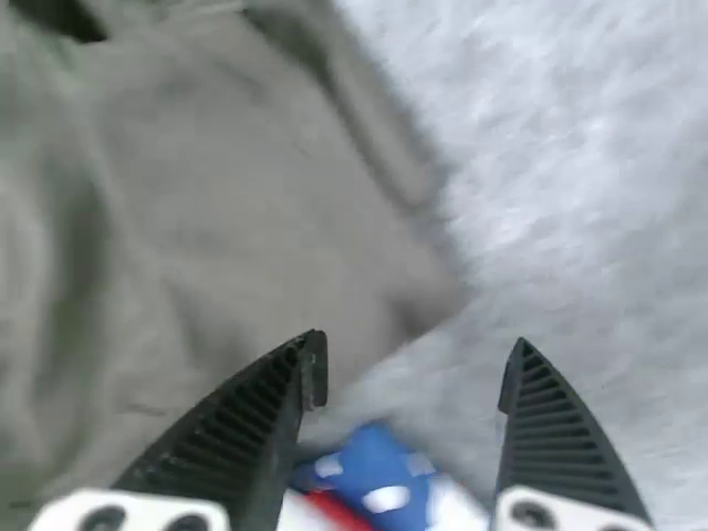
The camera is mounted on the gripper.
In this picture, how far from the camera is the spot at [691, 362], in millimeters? 175 mm
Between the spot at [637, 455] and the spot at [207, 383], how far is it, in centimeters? 16.7 cm
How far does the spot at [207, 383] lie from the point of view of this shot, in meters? 0.182 m
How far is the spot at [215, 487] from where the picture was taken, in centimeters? 8.0 cm
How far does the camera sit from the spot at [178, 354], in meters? 0.176 m
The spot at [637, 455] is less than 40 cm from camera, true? Yes
